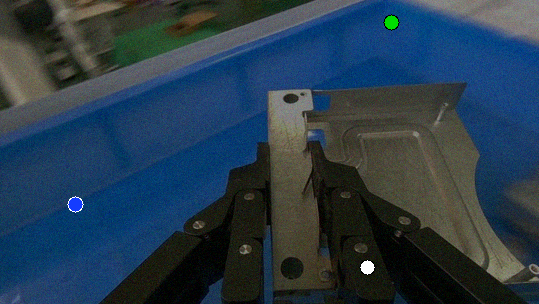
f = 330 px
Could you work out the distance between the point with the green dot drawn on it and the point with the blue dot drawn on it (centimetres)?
approximately 36.6 cm

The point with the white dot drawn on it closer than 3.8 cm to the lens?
no

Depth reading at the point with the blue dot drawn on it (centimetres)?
approximately 28.4 cm

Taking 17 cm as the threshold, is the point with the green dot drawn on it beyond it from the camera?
yes

